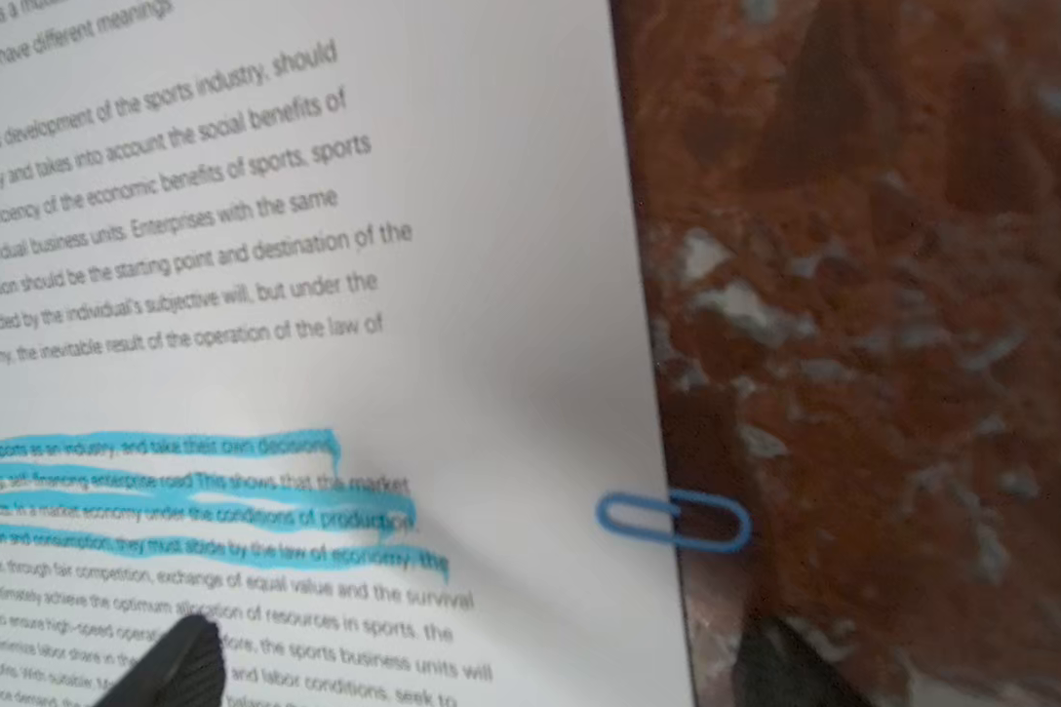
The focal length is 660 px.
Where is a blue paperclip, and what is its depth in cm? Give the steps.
Position in the image: (682, 494)
Endpoints: (597, 506), (751, 529)
Size in pixels = sqrt((751 - 597)^2 + (529 - 506)^2) = 156 px
Physical size: about 2.2 cm
Depth = focal length * physical size / size in pixels = 660 * 2.2 / 156 = 9.3 cm
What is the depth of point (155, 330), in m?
0.120
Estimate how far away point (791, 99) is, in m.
0.081
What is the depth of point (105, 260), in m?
0.120
